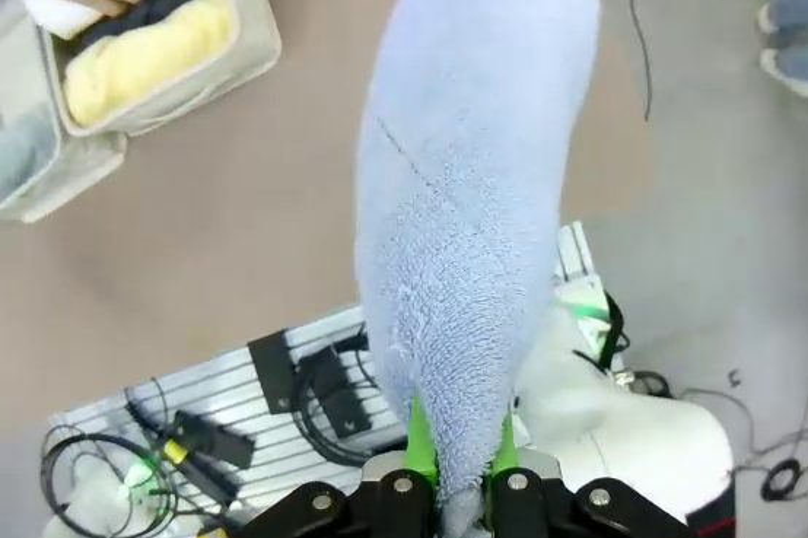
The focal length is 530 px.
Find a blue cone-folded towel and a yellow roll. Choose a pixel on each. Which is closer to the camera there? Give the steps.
Blue cone-folded towel: pixel (484, 66), depth ≈ 17.2 cm
Yellow roll: pixel (118, 70), depth ≈ 41.4 cm
Depths: 17.2 < 41.4
Closer: blue cone-folded towel
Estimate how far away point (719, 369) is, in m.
1.760
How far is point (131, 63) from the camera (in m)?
0.418
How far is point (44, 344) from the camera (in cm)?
58.9
